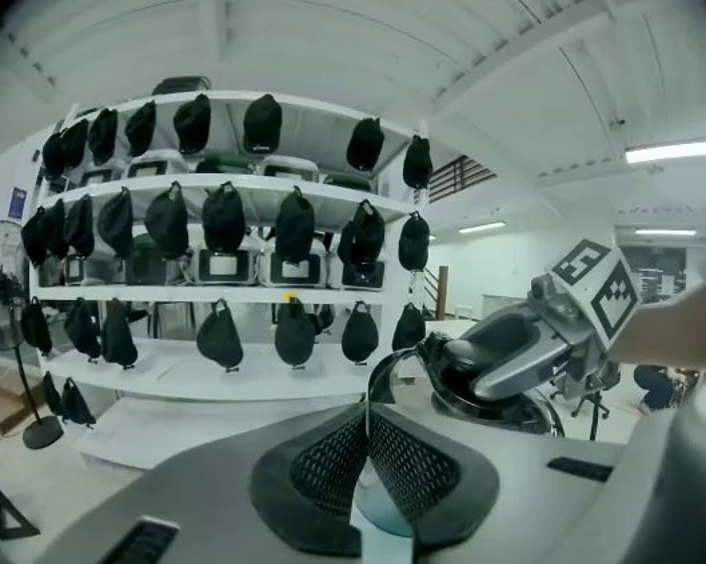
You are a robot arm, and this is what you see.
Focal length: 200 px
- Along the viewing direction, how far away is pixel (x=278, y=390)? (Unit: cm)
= 74.0
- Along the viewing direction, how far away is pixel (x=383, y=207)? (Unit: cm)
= 84.9
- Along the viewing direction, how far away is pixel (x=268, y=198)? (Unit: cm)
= 80.4
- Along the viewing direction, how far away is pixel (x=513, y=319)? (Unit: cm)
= 18.9
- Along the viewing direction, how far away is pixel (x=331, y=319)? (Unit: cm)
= 180.3
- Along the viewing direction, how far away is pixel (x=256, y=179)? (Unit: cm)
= 68.8
